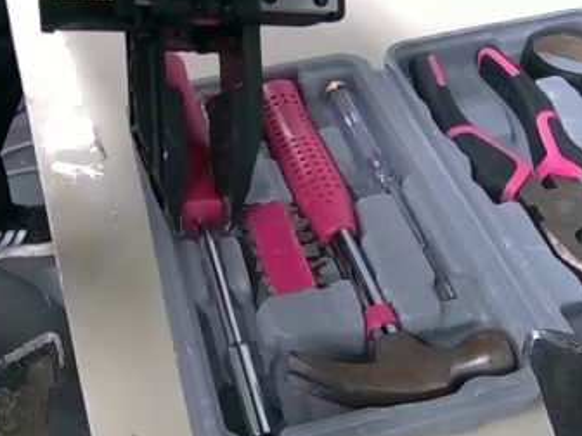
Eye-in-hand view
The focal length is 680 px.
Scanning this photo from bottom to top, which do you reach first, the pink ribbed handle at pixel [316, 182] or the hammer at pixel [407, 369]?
The hammer

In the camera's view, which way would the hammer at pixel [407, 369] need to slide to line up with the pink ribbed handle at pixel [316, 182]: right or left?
Left

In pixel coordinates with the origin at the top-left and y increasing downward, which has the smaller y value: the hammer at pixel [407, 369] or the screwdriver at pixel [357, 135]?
The screwdriver

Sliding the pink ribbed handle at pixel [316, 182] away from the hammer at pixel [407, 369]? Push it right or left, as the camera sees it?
Left

